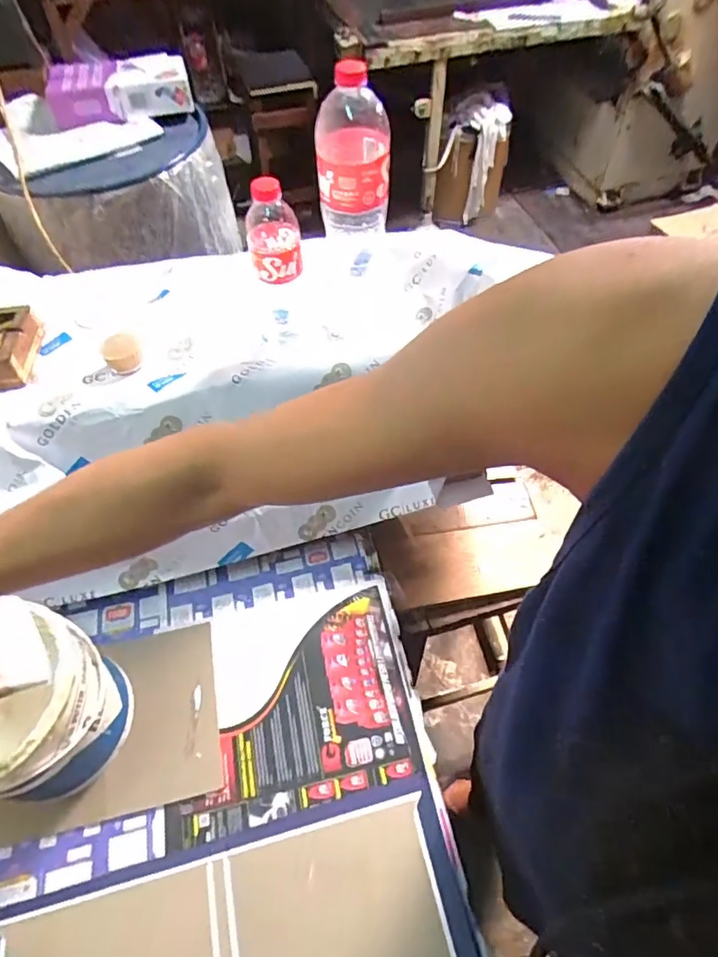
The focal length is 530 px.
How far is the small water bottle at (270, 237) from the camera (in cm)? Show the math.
Opposite edges: (269, 175), (276, 285)
Physical size ≈ 12.9 cm
Size in pixels = √((276 − 269)² + (285 − 175)²) = 110 px
Distance from the camera = focal length × physical size ÷ size in pixels = 530 × 12.9 ÷ 110 = 62.2 cm
